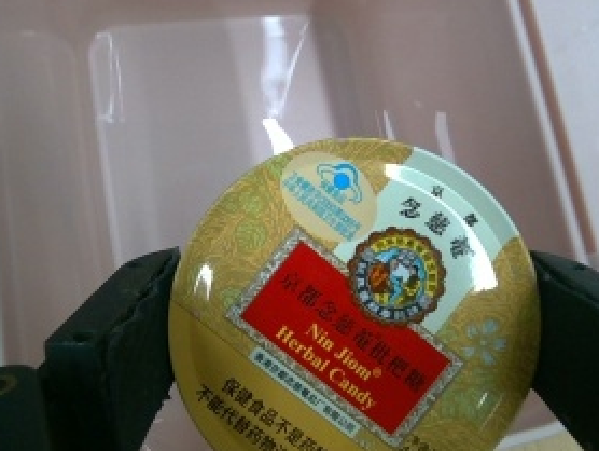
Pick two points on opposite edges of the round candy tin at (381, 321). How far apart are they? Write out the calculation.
Real span ≈ 6.4 cm
Opposite edges: (171, 321), (537, 321)
Span in the image = 537 − 171 = 366 px
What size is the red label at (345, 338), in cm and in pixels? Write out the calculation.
Real span ≈ 3.3 cm
Opposite edges: (271, 279), (419, 398)
Span in the image = √((419 − 271)² + (398 − 279)²) = 190 px
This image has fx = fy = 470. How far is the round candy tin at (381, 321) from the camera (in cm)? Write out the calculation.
Depth = focal length × real span ÷ span in the image = 470 × 6.4 ÷ 366 = 8.2 cm
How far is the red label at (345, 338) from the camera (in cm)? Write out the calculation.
Depth = focal length × real span ÷ span in the image = 470 × 3.3 ÷ 190 = 8.2 cm
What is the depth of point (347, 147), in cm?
8.0
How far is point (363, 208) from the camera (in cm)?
8.0
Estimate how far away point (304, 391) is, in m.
0.08
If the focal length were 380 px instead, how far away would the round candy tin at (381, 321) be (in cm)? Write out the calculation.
Depth = focal length × real span ÷ span in the image = 380 × 6.4 ÷ 366 = 6.6 cm
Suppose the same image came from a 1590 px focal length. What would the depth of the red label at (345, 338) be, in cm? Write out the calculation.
Depth = focal length × real span ÷ span in the image = 1590 × 3.3 ÷ 190 = 27.6 cm
